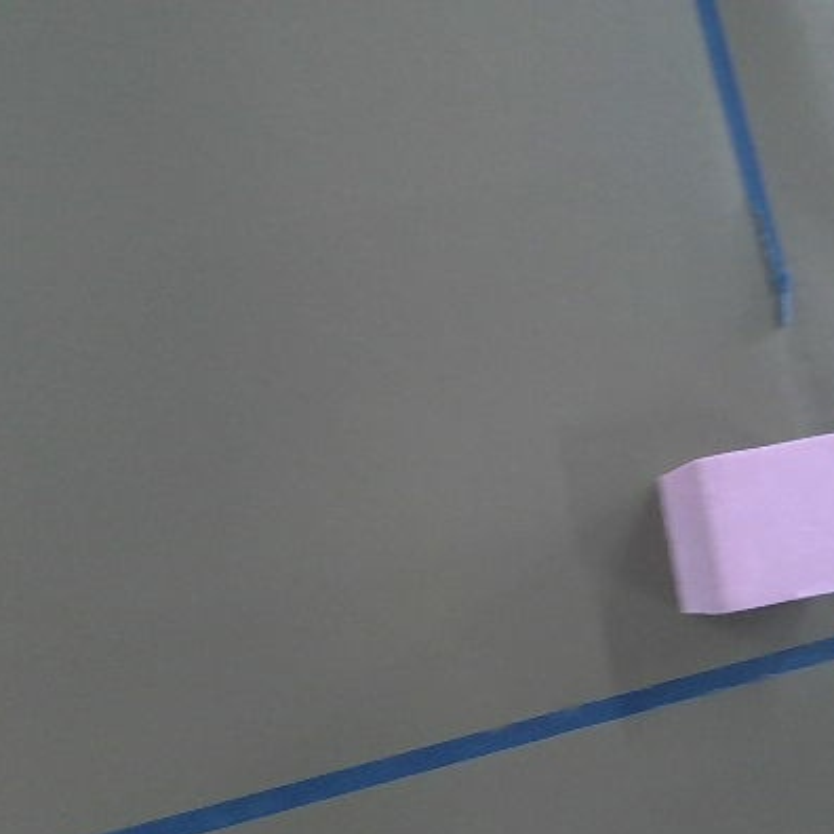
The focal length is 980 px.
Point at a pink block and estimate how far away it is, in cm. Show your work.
Location: (769, 525)
Edges: (754, 450), (783, 601)
Size in pixels = √((783 − 754)² + (601 − 450)²) = 154 px
Actual size ≈ 5.8 cm
Distance = focal length × actual size / size in pixels = 980 × 5.8 / 154 = 36.9 cm
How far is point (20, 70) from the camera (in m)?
0.407
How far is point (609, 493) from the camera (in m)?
0.422
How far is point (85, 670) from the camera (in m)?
0.388
